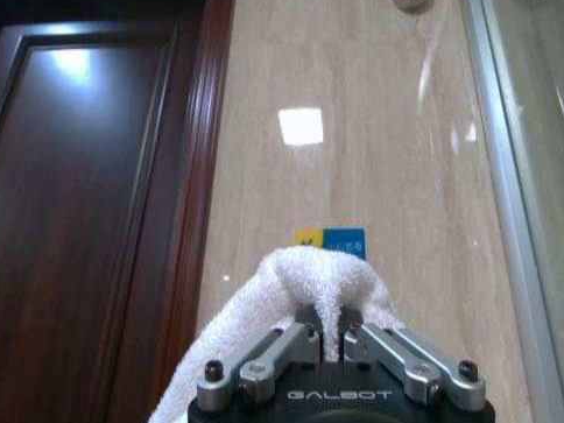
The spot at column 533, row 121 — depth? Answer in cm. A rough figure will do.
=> around 57 centimetres
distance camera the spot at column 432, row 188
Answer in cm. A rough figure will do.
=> around 64 centimetres
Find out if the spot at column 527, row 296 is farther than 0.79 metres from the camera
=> no
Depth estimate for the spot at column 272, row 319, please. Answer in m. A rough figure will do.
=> around 0.21 metres
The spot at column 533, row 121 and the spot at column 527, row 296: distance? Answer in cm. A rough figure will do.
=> around 21 centimetres
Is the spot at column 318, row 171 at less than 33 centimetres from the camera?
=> no
